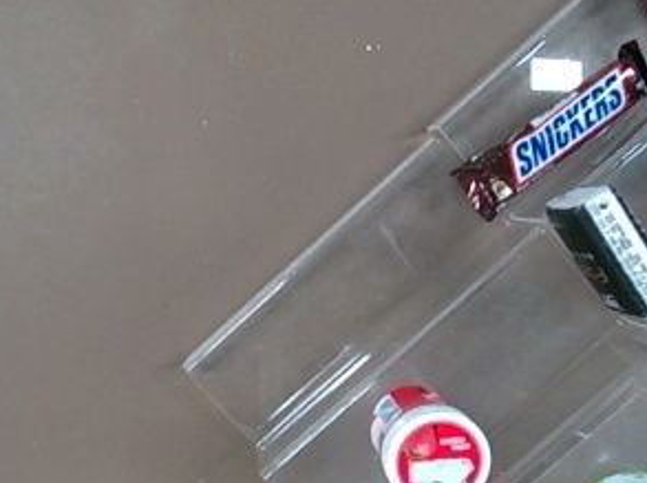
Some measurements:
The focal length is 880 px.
(1) The spot at pixel (400, 241) further away than the spot at pixel (573, 426)? Answer yes or no.
Solution: yes
(2) I'd like the distance from the camera to the spot at pixel (120, 349). Reply in plain English.
Solution: Roughly 59.0 centimetres from the viewpoint.
(3) What's the 3D distance the spot at pixel (120, 349) to the spot at pixel (400, 241)? Reply in plain English.
Solution: The distance is about 20.4 centimetres.
(4) Please report the distance between the lens and the spot at pixel (7, 5). Reply in plain English.
Solution: It's about 58.1 centimetres away.
(5) the depth at the spot at pixel (7, 338)? Reply in plain English.
Solution: That's 58.6 centimetres.
(6) How far is the spot at pixel (475, 170) from me, looking through this camera? Reply in plain English.
Solution: I'd estimate 53.6 centimetres.
(7) Between the spot at pixel (91, 14) and the spot at pixel (573, 426), how far is it? Reply in plain English.
Solution: Straight line: 39.8 centimetres.
(8) What depth does the camera see the spot at pixel (91, 14) at? Reply in plain English.
Solution: I'd say 58.3 centimetres.
